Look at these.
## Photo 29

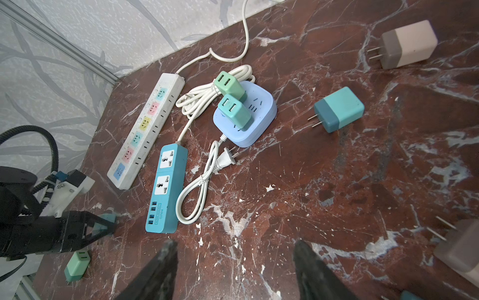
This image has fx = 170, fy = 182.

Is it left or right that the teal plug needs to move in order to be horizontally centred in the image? left
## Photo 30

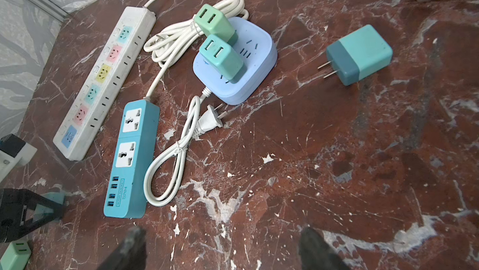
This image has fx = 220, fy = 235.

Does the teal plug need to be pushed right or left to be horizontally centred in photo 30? left
